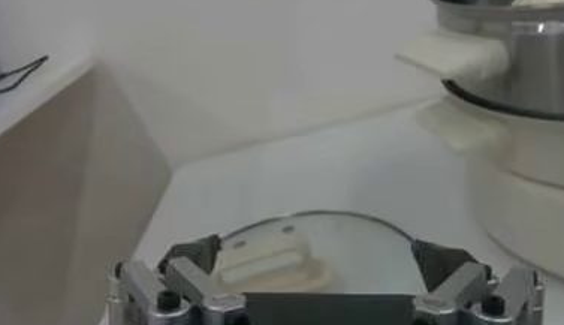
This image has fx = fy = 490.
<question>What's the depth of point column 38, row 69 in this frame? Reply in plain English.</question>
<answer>Estimated at 72.0 cm.</answer>
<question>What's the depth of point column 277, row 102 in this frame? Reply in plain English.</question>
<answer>Estimated at 76.3 cm.</answer>
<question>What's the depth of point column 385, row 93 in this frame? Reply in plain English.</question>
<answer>Estimated at 74.6 cm.</answer>
